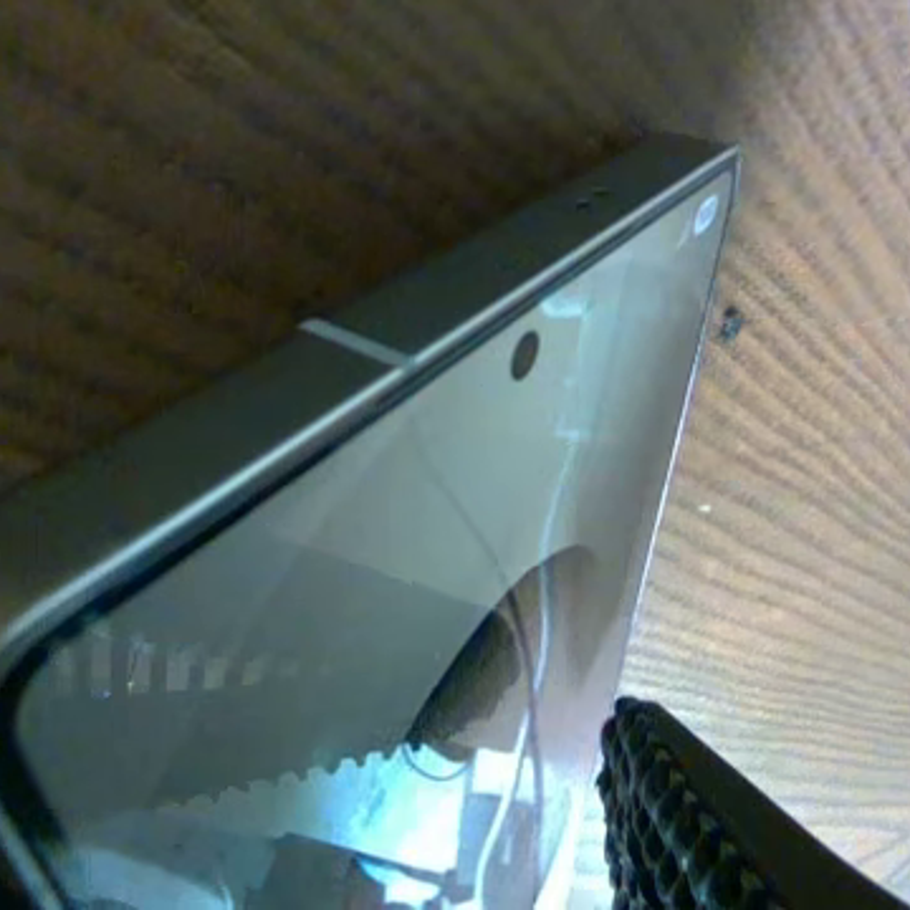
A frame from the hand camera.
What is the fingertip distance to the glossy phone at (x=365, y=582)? 3.3 centimeters
